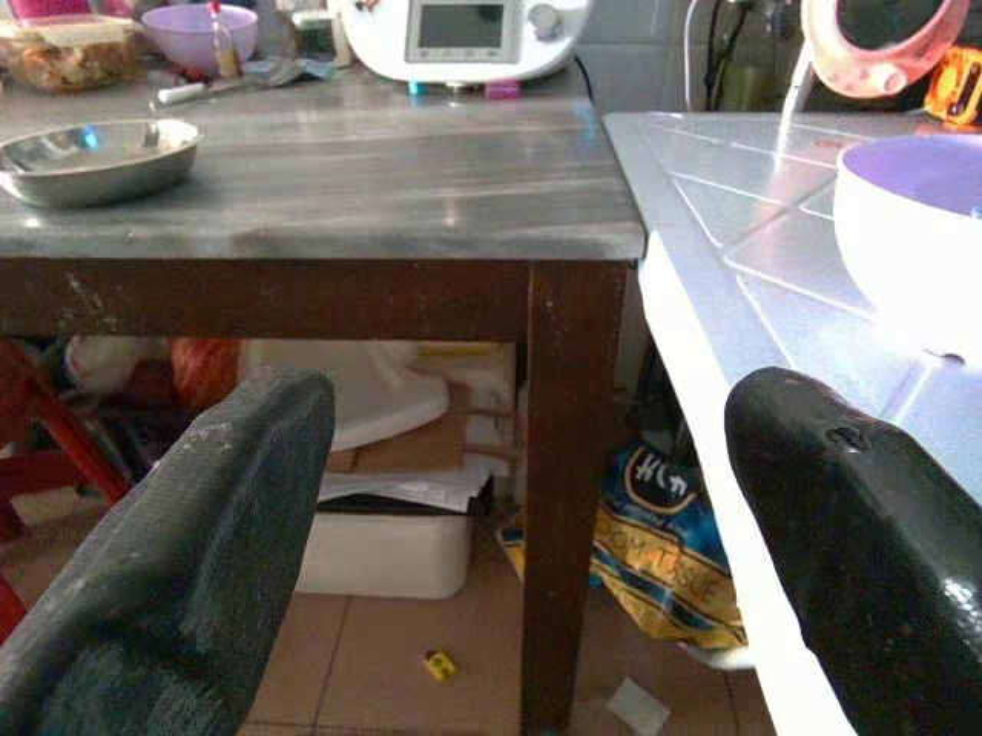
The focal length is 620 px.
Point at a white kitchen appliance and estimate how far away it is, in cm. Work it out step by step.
Location: (468, 42)
Endpoints: (350, 42), (576, 42)
Size in the image = 576 - 350 = 226 px
Real size ≈ 25.2 cm
Distance from the camera = focal length · real size / size in the image = 620 · 25.2 / 226 = 69.1 cm
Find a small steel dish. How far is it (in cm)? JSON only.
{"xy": [141, 172], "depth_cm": 40.9}
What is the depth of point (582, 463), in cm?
50.1
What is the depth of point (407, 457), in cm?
87.4
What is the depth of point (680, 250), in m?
0.34
